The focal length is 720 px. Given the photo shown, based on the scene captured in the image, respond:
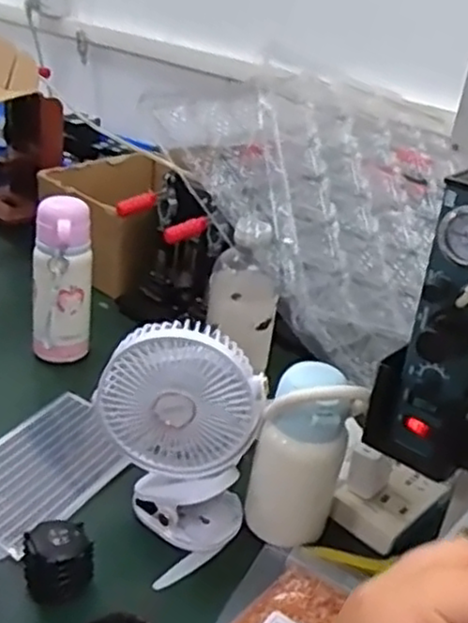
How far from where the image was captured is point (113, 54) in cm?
171.7

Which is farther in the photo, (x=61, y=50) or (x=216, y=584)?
(x=61, y=50)

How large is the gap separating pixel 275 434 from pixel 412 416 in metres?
0.132

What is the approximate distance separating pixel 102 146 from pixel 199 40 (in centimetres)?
31.0

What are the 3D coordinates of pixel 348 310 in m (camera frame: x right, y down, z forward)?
(0.113, -0.001, 0.722)

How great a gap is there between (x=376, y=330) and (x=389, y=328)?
0.017m

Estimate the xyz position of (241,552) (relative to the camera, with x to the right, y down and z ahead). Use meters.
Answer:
(0.007, 0.234, 0.694)

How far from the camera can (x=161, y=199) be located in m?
0.995

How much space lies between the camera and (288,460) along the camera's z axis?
26.67 inches

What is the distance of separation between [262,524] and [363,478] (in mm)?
114

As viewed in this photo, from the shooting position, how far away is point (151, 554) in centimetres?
67.4

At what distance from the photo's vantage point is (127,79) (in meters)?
1.733

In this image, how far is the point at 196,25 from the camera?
1545 millimetres

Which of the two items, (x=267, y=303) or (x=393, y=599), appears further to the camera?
(x=267, y=303)

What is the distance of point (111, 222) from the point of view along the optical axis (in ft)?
3.460

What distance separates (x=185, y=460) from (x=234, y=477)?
50 millimetres

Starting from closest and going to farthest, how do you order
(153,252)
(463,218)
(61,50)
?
(463,218)
(153,252)
(61,50)

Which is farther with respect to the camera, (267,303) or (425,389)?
(267,303)

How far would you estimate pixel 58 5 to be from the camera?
1.740 m

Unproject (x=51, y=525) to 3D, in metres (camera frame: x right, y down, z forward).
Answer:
(-0.159, 0.187, 0.614)

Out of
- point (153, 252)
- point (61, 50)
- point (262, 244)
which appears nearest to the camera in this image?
point (262, 244)

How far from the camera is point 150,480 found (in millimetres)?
741

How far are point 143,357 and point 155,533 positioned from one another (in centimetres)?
17.8
